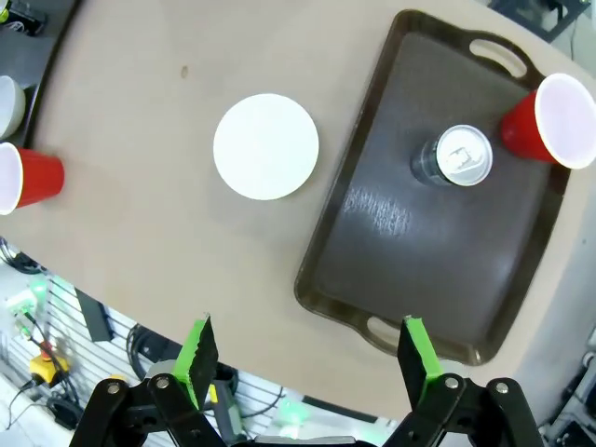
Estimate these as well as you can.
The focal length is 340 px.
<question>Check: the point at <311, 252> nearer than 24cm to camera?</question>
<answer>No</answer>
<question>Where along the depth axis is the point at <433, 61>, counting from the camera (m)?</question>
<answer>0.356m</answer>
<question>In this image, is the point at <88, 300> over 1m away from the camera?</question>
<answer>No</answer>
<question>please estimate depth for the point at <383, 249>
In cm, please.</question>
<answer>39.4cm</answer>
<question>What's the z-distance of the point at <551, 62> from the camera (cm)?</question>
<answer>33.6cm</answer>
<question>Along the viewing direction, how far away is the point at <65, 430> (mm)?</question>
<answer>624mm</answer>
